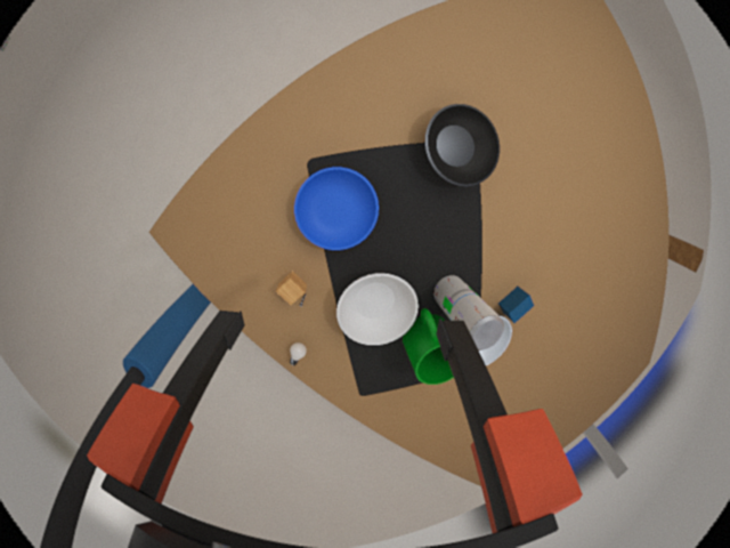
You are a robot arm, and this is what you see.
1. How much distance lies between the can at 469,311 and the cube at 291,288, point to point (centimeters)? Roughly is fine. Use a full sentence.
The actual distance between the can at 469,311 and the cube at 291,288 is close to 24 cm.
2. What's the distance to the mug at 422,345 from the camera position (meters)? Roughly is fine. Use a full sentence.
The mug at 422,345 appears at a camera distance of 0.38 m.
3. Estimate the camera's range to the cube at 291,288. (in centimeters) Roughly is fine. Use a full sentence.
In this image, the depth of the cube at 291,288 is roughly 36 cm.
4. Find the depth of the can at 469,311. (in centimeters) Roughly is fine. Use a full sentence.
The estimated depth of the can at 469,311 from the camera is 32 cm.
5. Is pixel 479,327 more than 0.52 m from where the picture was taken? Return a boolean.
false
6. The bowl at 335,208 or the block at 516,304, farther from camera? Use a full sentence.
Between the bowl at 335,208 and the block at 516,304, the greater distance from the camera belongs to the block.
